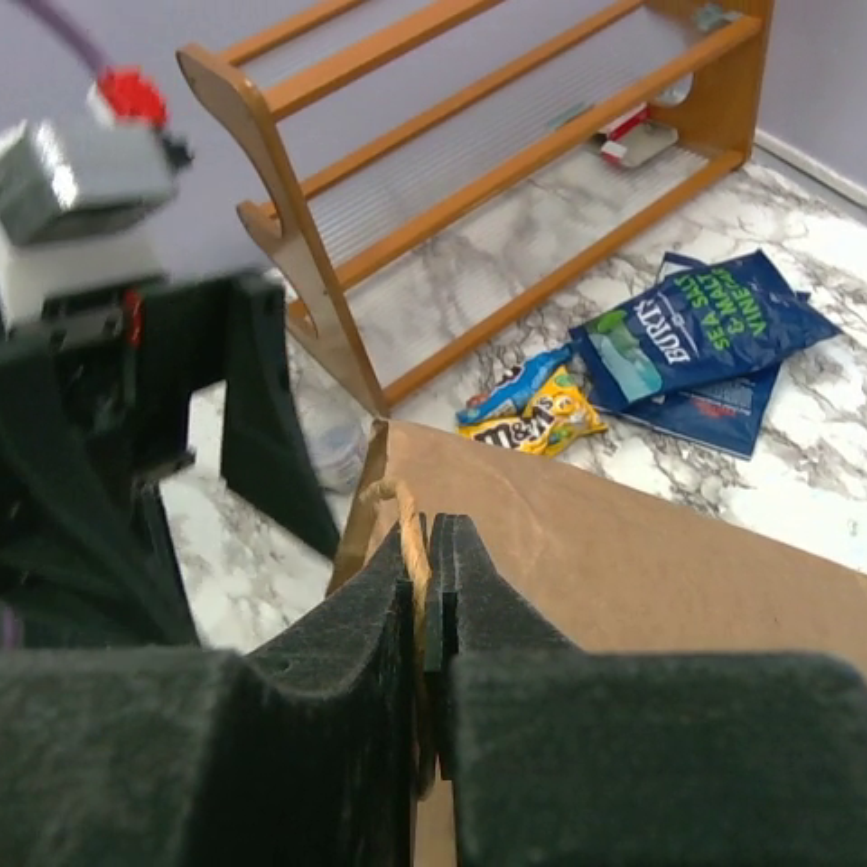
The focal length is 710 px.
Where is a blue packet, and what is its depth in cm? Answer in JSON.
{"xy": [725, 320], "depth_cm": 57.8}
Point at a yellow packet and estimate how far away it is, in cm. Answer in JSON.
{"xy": [557, 416], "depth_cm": 55.8}
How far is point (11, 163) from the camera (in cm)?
21.0
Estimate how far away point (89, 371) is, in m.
0.25
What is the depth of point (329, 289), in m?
0.50
